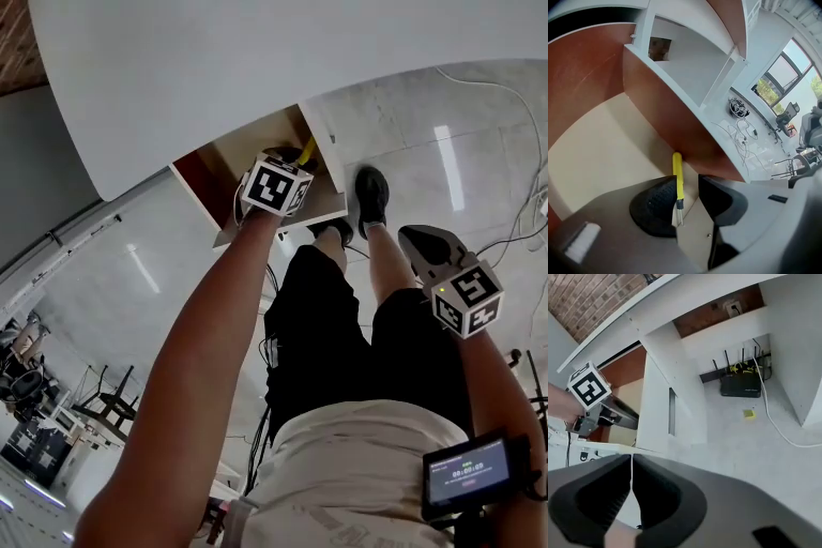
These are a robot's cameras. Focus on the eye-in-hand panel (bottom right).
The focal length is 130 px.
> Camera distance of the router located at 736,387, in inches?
35.0 in
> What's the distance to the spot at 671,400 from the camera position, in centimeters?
45.0 cm
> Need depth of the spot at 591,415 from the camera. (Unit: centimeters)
20.1 cm
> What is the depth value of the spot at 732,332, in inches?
26.8 in
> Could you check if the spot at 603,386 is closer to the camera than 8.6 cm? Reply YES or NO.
NO
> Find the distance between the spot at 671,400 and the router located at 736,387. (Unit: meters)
0.601 m
